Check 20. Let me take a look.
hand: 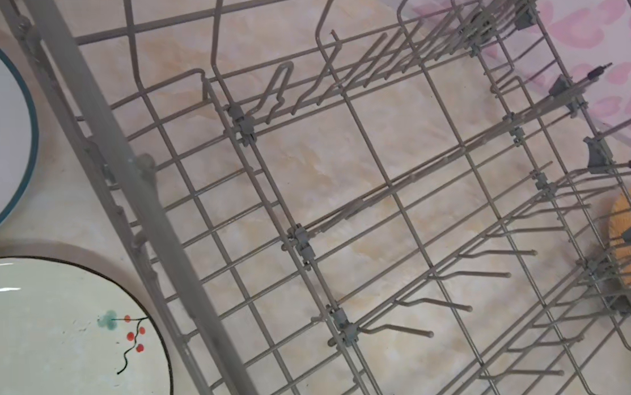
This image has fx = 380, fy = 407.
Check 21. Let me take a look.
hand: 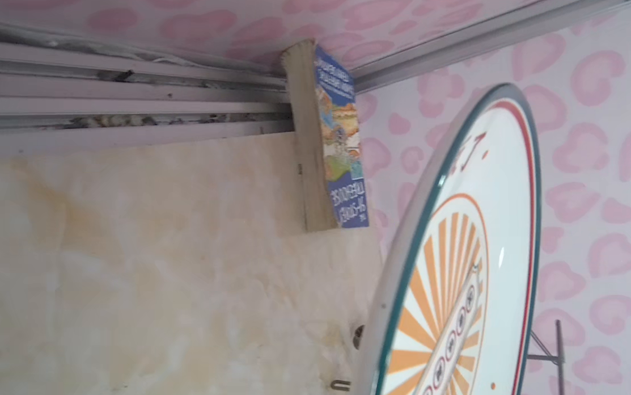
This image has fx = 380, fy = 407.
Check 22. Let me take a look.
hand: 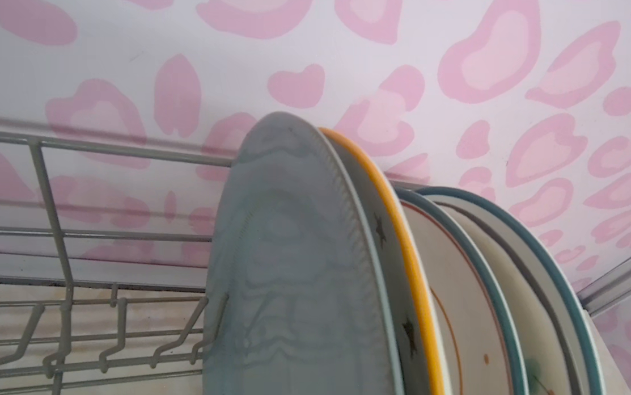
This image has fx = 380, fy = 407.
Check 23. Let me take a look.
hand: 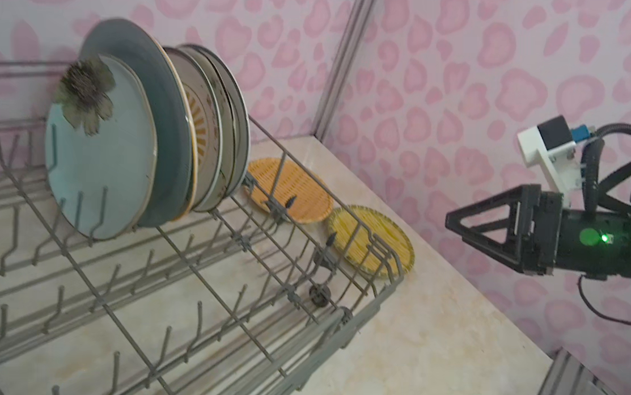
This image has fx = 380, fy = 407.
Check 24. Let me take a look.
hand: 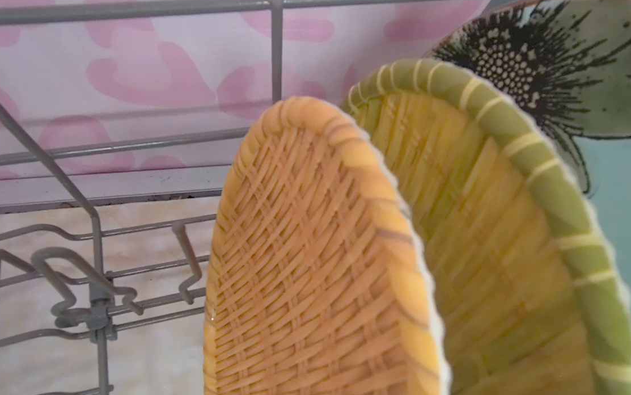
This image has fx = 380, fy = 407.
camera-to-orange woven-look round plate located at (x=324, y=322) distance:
122 mm
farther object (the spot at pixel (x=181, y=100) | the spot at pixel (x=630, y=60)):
the spot at pixel (x=181, y=100)
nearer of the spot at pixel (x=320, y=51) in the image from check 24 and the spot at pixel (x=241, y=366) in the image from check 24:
the spot at pixel (x=241, y=366) in the image from check 24
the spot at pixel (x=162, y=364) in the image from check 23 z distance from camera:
427 mm
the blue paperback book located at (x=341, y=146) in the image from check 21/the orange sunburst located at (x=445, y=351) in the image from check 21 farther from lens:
the blue paperback book
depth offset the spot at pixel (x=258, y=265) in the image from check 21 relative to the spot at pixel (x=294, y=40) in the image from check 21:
-70 mm
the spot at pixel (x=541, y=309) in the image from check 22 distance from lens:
135 mm
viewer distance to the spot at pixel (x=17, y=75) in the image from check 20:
317 mm
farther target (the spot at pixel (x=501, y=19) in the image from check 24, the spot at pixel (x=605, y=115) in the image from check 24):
the spot at pixel (x=501, y=19) in the image from check 24
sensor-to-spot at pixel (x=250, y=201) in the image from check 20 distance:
356 mm
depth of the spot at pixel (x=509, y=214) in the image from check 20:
426 mm
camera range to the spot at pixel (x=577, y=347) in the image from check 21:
526 mm
